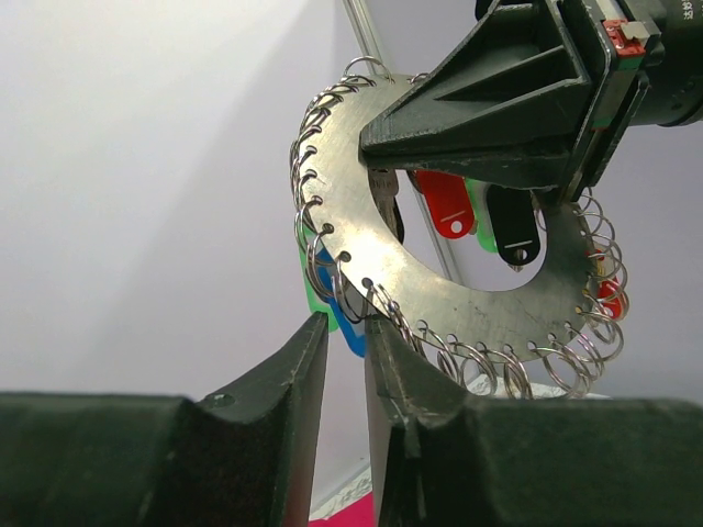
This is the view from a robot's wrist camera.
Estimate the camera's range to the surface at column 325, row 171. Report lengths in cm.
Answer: 15.4
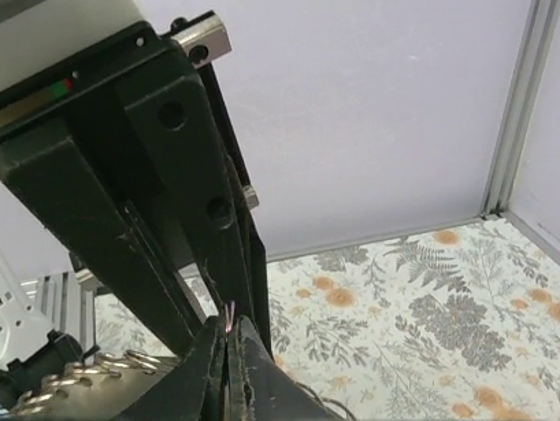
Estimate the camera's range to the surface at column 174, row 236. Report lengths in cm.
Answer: 18.4
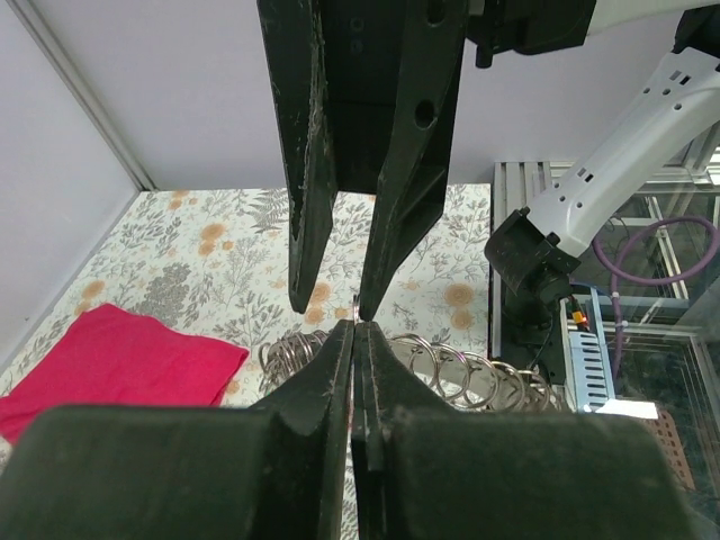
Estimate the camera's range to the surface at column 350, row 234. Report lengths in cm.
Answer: 71.2
